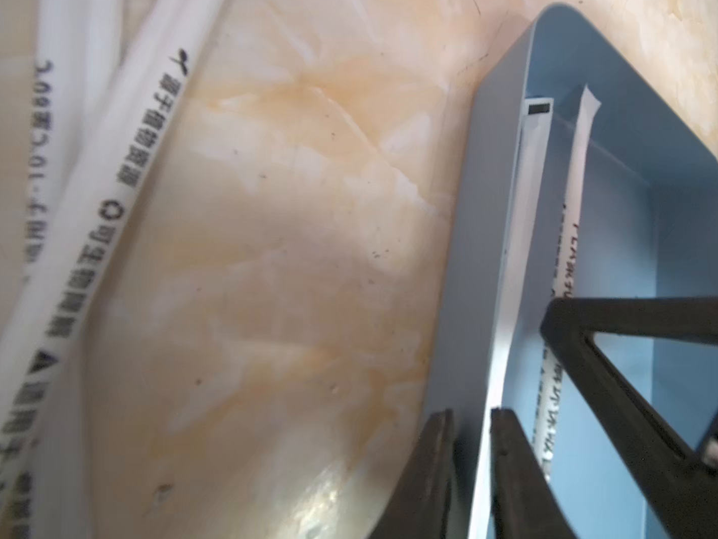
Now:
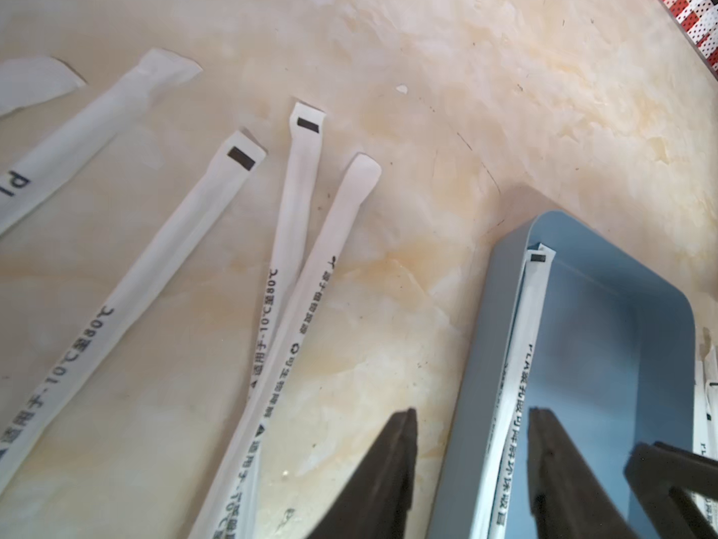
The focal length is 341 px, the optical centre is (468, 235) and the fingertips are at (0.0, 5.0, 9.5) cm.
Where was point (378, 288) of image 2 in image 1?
[290, 131]
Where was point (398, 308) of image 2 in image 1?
[331, 167]
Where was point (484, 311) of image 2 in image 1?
[470, 177]
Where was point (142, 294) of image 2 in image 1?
out of view
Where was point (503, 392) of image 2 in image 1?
[502, 292]
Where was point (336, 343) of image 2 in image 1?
[222, 217]
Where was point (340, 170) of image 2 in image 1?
out of view
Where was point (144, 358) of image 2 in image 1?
out of view
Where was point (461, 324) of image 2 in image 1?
[436, 197]
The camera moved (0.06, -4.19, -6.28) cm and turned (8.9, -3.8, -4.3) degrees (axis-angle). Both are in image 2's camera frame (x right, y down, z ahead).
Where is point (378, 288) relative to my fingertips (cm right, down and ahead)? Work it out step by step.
Same point in image 1: (290, 131)
Lens distortion: small
Without the rotation = (290, 131) rotated by (-8.9, 3.8, 4.3) degrees = (329, 178)
Parallax in y = 178 - 288 = -110 px
Pixels from centre = 178 - 235 = -57 px
Depth = (focal length * move down - pixels from centre * move ahead) / parallax = (341 * (-4.19) - (-57) * (-6.28)) / (-110) = (-1428.79 - 357.96) / (-110) = -1786.75 / (-110) = 16.2 cm
Right of the camera = (x - centre x) * depth / focal length = (378 - 468) * 16.2 / 341 = -4.3 cm
Down from the camera = (y - centre y) * depth / focal length = (288 - 235) * 16.2 / 341 = 2.5 cm
Offset = (right, down, depth) - fingertips = (-4.3, 2.5, 16.2) - (0.0, 5.0, 9.5) = (-4.3, -2.5, 6.7) cm
Between the fingers? no
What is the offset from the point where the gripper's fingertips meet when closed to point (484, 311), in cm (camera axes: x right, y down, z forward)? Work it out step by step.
Same point in image 1: (470, 177)
Lens distortion: small, but non-square pixels can throw off triangulation
Depth by eye ≈ 19.6 cm
Right of the camera ≈ 0.9 cm
Down from the camera ≈ 4.1 cm
Offset = (right, down, depth) - fingertips = (0.9, 4.1, 19.6) - (0.0, 5.0, 9.5) = (0.9, -0.9, 10.1) cm
Between the fingers? no
